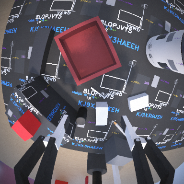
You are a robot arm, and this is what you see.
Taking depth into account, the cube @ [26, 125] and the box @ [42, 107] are 4.0 centimetres apart.
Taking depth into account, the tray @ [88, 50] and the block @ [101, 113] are 13.1 centimetres apart.
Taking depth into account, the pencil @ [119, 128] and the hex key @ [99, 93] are 11.2 centimetres apart.
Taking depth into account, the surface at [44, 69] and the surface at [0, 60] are 125.4 centimetres apart.
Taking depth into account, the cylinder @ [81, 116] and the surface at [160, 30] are 26.9 centimetres apart.
